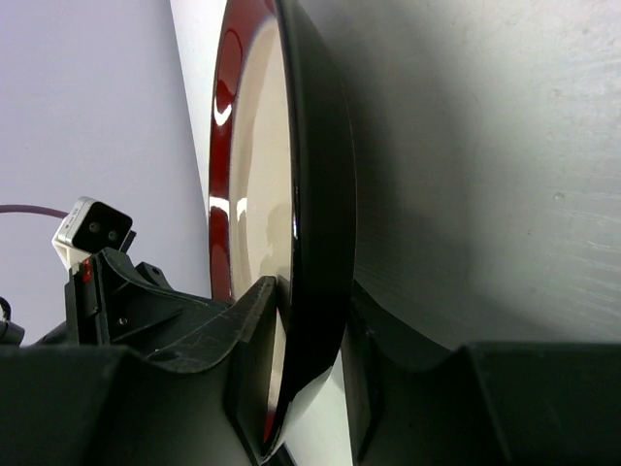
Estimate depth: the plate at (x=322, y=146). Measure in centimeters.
Maybe 9.7 cm.
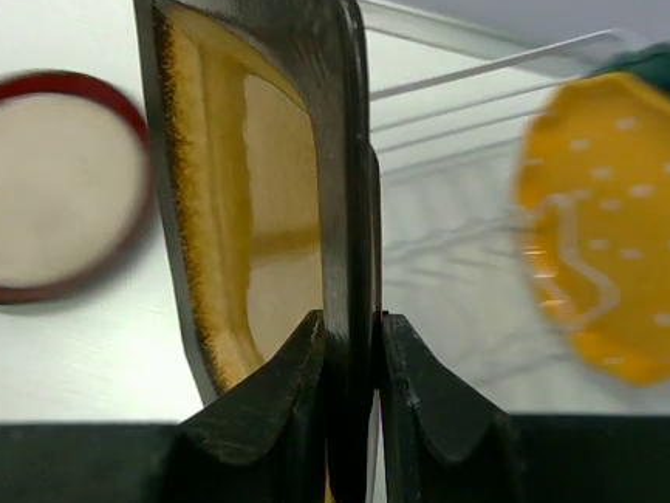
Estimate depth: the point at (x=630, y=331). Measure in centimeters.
Maybe 38.3 cm.
